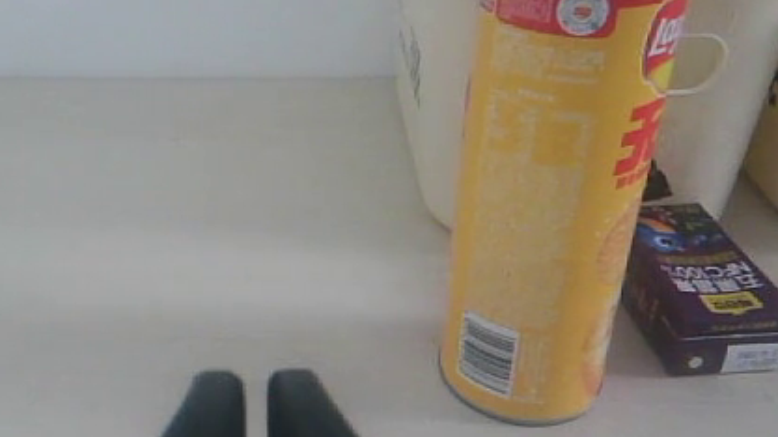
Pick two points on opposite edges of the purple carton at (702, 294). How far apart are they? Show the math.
True span ≈ 5.7 cm
Edges: (650, 344), (745, 255)
Span in the image = √((745 - 650)² + (344 - 255)²) = 130 px
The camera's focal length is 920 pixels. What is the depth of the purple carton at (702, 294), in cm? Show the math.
Distance = focal length · true span / span in the image = 920 · 5.7 / 130 = 40.3 cm
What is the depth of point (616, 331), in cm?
41.5
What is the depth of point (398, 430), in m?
0.367
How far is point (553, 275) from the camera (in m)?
0.329
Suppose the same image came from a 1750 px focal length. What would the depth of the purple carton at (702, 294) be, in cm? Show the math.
Distance = focal length · true span / span in the image = 1750 · 5.7 / 130 = 76.7 cm
